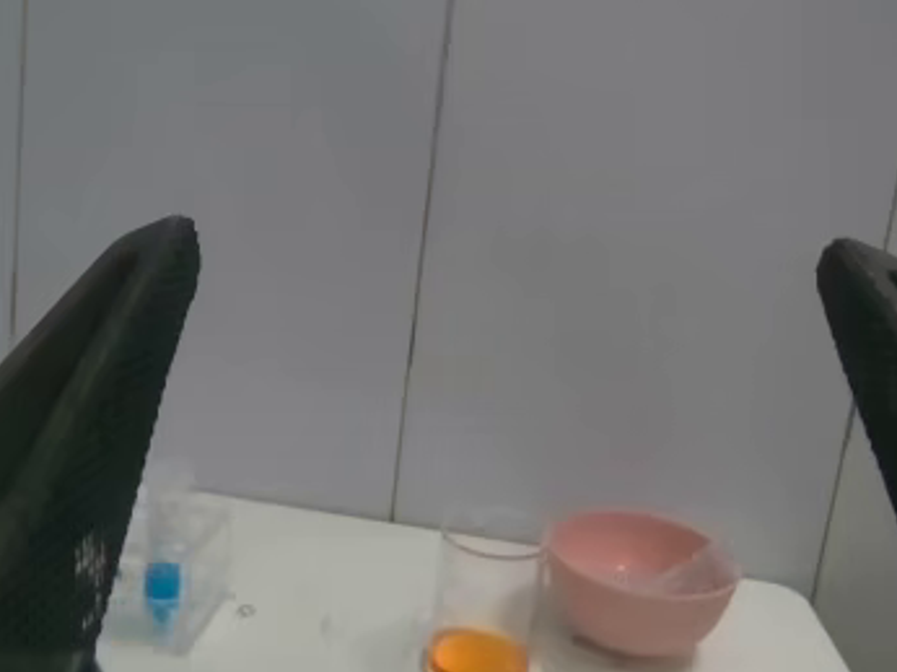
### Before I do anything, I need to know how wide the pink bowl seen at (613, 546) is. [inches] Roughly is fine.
about 6 in

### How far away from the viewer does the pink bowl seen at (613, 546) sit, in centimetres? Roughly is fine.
about 72 cm

